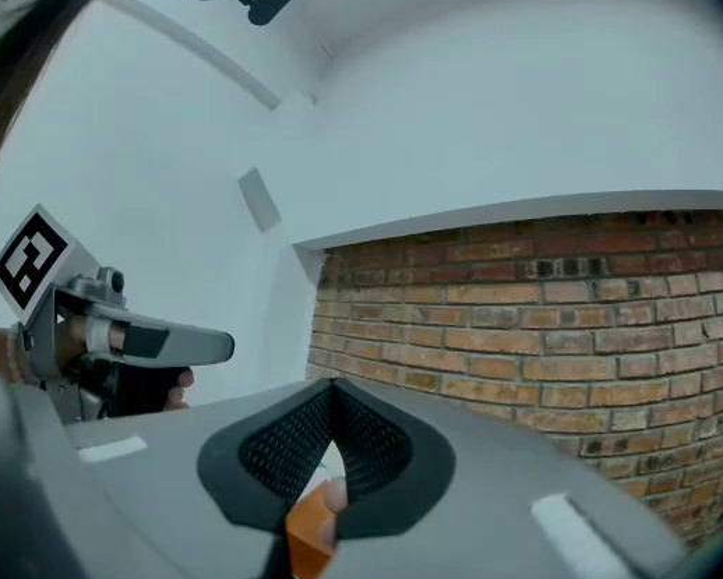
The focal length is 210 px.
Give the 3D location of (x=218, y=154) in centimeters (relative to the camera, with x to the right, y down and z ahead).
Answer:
(-55.0, -53.0, 60.9)

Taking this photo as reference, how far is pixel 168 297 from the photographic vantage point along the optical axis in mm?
497

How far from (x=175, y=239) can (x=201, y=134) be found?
17.42 inches

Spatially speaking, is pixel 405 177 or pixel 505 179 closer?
pixel 505 179

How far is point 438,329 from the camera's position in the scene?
54.8cm

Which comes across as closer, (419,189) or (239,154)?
(419,189)

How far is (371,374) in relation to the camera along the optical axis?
0.616 meters

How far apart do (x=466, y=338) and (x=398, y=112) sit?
2.489ft

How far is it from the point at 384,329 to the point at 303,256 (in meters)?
0.407

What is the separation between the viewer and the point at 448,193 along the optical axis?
1.493 feet

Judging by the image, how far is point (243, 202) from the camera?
706 mm

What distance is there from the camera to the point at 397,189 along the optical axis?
1.760 feet

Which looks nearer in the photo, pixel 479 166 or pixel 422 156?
pixel 479 166

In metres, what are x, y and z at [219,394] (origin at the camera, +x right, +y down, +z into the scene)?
(-0.395, 0.308, 0.487)

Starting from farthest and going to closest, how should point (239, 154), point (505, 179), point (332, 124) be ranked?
point (332, 124), point (239, 154), point (505, 179)

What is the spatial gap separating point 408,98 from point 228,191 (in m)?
0.765

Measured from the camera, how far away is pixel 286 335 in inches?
27.41

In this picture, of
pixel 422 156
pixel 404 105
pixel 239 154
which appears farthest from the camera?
pixel 239 154

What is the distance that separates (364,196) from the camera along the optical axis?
1.944 ft

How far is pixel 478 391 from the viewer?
459mm

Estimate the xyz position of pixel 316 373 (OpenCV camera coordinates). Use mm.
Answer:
(-160, 306, 723)

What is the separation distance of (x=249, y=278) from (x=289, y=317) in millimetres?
222

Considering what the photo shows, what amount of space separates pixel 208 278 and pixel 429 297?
0.712 metres
